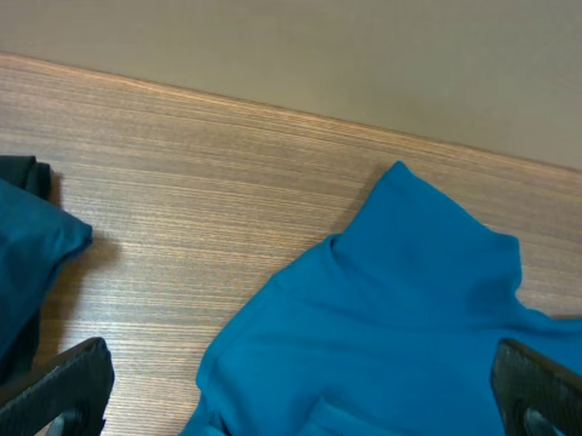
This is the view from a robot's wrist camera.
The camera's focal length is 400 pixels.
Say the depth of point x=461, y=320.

Point x=461, y=320 sits about 36.6 centimetres away.

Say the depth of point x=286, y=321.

Point x=286, y=321 sits about 33.3 centimetres away.

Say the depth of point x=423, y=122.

Point x=423, y=122 sits about 42.8 centimetres away.

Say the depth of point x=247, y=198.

Point x=247, y=198 sits about 38.2 centimetres away.

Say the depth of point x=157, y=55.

Point x=157, y=55 sits about 38.3 centimetres away.

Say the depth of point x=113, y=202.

Point x=113, y=202 sits about 35.8 centimetres away.

